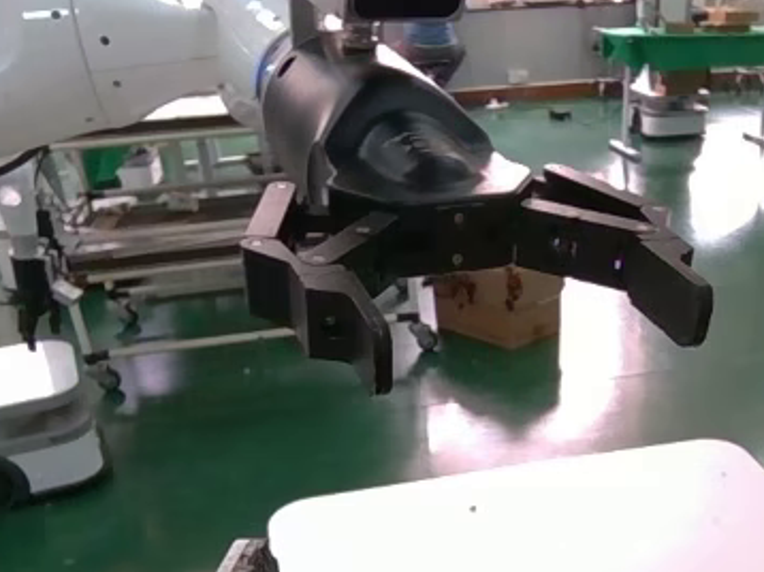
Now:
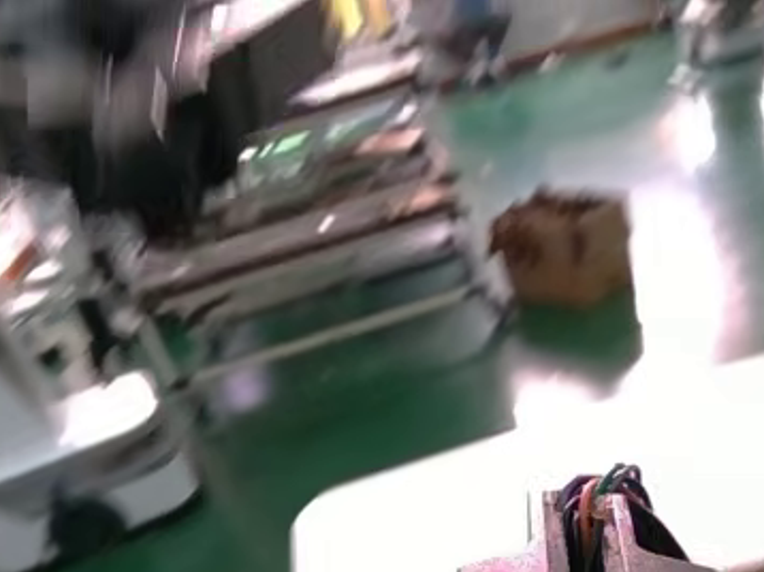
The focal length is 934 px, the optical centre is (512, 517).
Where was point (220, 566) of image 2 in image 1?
[121, 547]
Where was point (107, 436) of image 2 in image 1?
[23, 400]
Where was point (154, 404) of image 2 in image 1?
[76, 375]
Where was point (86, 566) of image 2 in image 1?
out of view
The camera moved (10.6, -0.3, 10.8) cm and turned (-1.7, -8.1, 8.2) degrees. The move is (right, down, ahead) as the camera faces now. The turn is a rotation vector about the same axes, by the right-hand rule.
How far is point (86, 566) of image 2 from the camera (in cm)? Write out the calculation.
In image 1: out of view, so can't triangulate
Depth: about 256.2 cm
